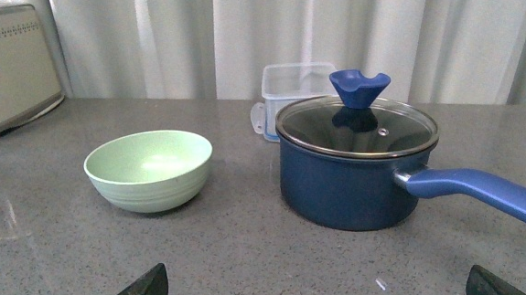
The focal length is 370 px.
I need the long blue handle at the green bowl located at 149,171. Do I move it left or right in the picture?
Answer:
left
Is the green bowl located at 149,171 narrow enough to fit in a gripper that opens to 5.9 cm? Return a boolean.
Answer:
false
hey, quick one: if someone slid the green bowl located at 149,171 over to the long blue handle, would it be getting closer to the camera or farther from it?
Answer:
closer
